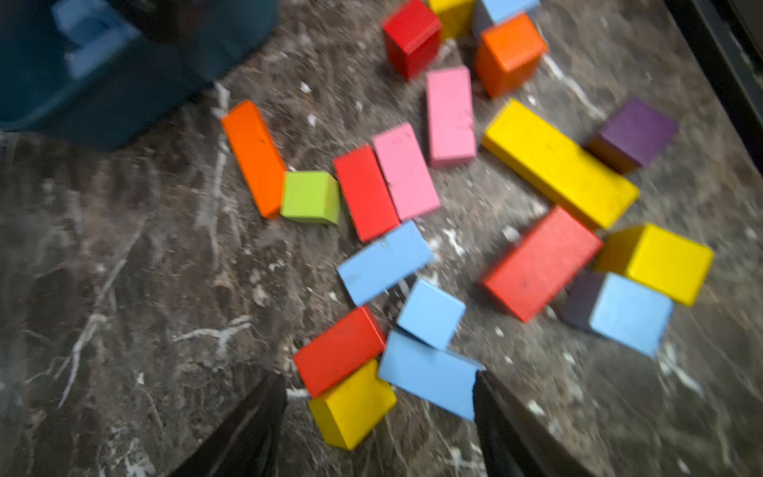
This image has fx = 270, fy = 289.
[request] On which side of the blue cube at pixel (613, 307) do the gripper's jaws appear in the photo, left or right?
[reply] left
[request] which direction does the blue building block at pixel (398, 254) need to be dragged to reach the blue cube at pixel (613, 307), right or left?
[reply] right
